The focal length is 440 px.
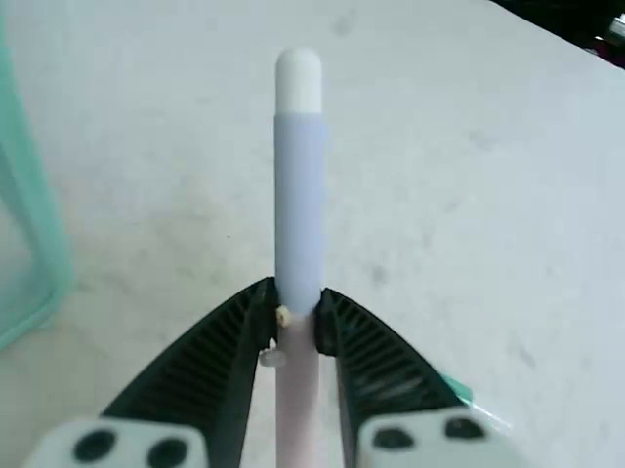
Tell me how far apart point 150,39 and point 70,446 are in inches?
11.72

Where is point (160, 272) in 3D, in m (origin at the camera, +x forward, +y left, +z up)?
(0.227, 0.083, -0.020)

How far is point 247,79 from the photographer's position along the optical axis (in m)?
0.30

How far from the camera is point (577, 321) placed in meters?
0.26

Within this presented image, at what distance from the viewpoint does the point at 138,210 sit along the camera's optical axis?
0.793ft

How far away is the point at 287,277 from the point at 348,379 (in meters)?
0.03

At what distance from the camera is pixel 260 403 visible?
20.4 cm

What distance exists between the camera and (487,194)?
0.29m

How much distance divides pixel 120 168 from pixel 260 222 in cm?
8.5

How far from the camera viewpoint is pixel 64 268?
0.718ft

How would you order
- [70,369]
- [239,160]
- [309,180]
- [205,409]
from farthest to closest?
[239,160] > [70,369] > [309,180] > [205,409]

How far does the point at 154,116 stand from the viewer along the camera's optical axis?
273mm

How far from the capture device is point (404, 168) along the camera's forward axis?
0.949ft

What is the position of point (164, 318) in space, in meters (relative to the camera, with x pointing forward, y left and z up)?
(0.217, 0.077, -0.041)

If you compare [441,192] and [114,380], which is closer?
[114,380]

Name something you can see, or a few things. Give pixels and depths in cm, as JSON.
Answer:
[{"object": "pale blue pen", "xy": [298, 185], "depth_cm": 11.0}]

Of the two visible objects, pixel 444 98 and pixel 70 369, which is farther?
pixel 444 98

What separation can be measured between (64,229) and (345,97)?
19.4 cm
